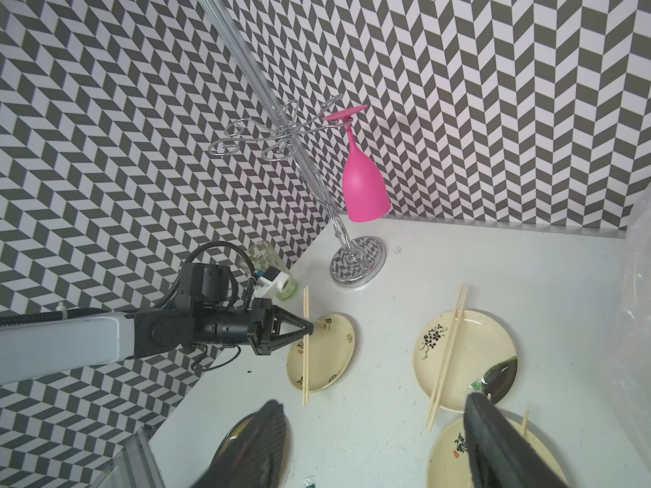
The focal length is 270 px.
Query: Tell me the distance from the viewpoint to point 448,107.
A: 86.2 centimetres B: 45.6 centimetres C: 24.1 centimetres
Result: B: 45.6 centimetres
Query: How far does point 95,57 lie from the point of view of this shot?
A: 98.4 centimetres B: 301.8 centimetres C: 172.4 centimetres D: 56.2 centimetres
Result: D: 56.2 centimetres
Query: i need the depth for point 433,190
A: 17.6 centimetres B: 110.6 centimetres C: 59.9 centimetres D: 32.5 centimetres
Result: C: 59.9 centimetres
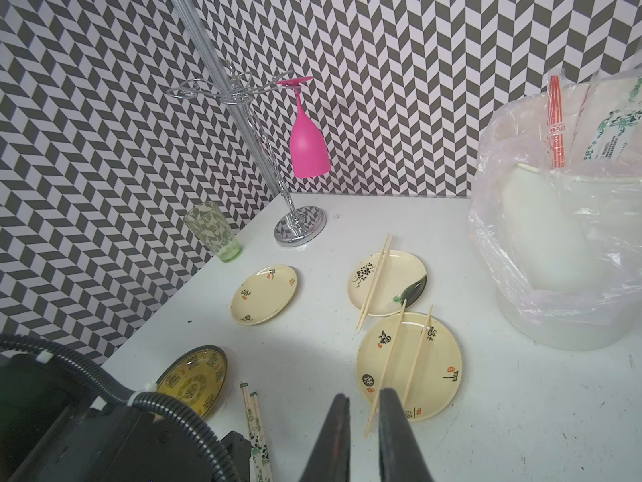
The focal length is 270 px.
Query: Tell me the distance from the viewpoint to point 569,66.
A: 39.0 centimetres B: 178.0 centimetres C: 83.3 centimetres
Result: A: 39.0 centimetres
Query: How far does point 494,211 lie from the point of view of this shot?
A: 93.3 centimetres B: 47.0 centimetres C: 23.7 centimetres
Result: C: 23.7 centimetres
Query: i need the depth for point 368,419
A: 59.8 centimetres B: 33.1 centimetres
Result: B: 33.1 centimetres
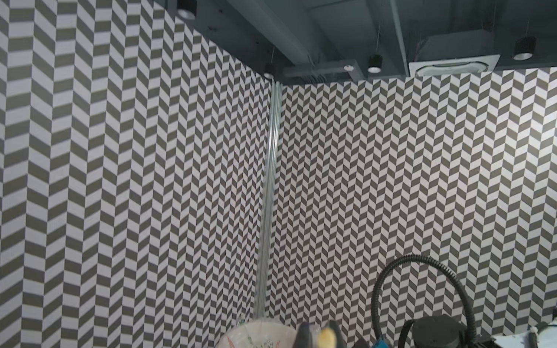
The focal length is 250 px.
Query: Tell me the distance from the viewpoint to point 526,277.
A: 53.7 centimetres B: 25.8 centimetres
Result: A: 53.7 centimetres
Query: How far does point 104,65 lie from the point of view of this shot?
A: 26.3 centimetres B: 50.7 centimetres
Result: B: 50.7 centimetres
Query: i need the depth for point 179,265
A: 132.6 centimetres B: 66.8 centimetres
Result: B: 66.8 centimetres
